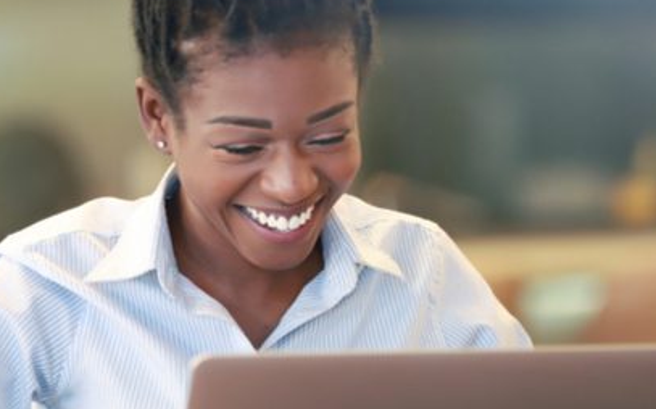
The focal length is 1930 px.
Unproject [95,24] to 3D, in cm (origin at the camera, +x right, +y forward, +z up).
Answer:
(-78, 648, 61)

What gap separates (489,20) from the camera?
757cm

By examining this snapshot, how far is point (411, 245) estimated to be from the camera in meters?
1.70

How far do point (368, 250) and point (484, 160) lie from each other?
529 cm

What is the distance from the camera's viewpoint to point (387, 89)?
6.50 meters

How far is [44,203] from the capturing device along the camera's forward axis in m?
6.15

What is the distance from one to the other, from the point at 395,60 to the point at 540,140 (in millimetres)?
798

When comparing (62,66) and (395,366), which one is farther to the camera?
(62,66)

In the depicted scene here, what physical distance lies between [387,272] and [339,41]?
0.73 feet

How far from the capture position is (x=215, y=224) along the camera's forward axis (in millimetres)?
1568

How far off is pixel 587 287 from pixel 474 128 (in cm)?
260

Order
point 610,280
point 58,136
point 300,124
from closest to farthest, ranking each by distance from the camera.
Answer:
point 300,124
point 610,280
point 58,136

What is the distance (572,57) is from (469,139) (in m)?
0.52

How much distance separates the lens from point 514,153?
7026 millimetres

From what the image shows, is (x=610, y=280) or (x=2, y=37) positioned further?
(x=2, y=37)

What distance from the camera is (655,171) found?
6.87 m

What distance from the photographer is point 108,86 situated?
6.48 m

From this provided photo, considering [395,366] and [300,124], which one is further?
[300,124]

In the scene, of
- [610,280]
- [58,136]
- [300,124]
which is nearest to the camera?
[300,124]

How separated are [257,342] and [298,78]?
25 cm

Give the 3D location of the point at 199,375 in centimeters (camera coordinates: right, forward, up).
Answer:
(-8, 115, -10)

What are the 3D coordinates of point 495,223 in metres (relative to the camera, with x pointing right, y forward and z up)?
(0.43, 5.03, -0.05)

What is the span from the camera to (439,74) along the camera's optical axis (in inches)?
262
